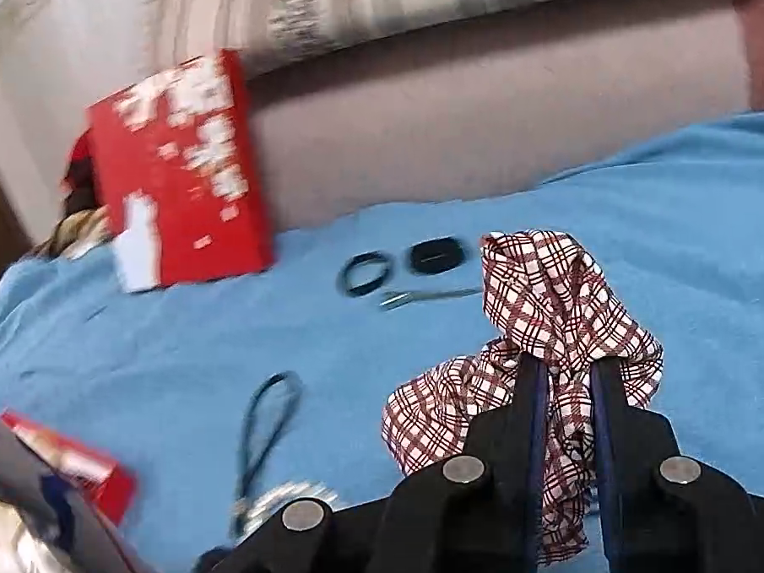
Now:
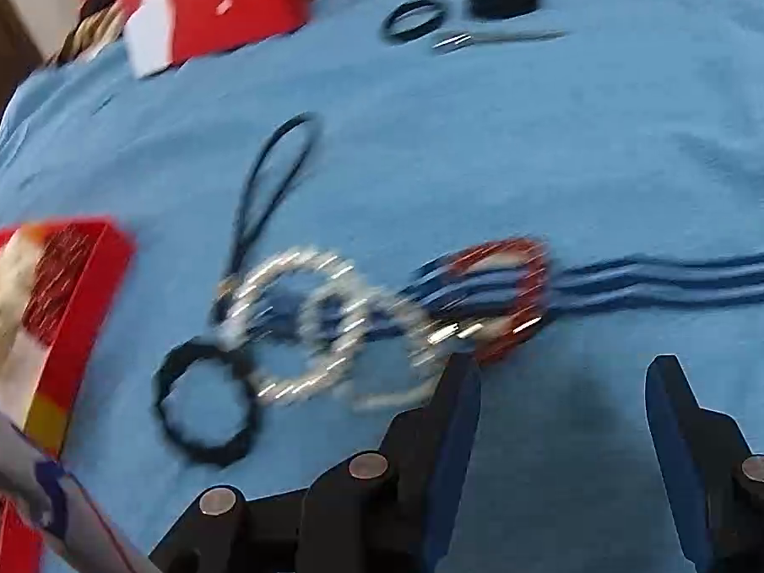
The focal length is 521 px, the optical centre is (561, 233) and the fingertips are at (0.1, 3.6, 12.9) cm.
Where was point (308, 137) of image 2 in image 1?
[289, 395]
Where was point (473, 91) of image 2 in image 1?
[416, 346]
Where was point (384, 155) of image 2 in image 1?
[352, 407]
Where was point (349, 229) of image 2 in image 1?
[330, 468]
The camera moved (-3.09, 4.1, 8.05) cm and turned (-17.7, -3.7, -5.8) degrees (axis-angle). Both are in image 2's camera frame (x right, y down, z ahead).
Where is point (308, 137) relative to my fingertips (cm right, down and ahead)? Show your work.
In image 1: (289, 395)
Lens distortion: too large to triangulate
Estimated depth ≈ 27.7 cm
Right of the camera ≈ -14.9 cm
Down from the camera ≈ -5.6 cm
From the fingertips = (right, down, depth) - fingertips = (-14.9, -5.6, 27.7) - (0.1, 3.6, 12.9) = (-15.0, -9.2, 14.8) cm
If I closed now, would that point be between the fingertips? no
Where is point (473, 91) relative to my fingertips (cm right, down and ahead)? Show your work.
In image 1: (416, 346)
Lens distortion: too large to triangulate
Estimated depth ≈ 28.1 cm
Right of the camera ≈ -5.0 cm
Down from the camera ≈ -8.0 cm
From the fingertips = (right, down, depth) - fingertips = (-5.0, -8.0, 28.1) - (0.1, 3.6, 12.9) = (-5.1, -11.6, 15.2) cm
If I closed now, would that point be between the fingertips? no
